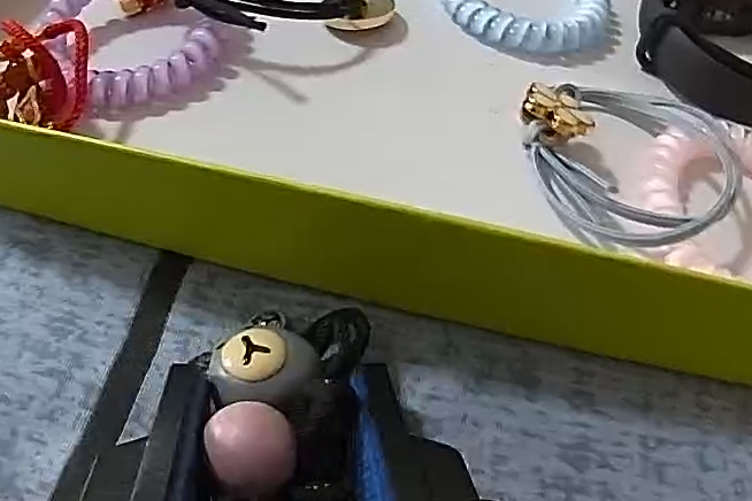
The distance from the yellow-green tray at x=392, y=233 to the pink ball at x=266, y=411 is 0.035 metres.
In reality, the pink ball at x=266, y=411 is 0.015 metres wide.
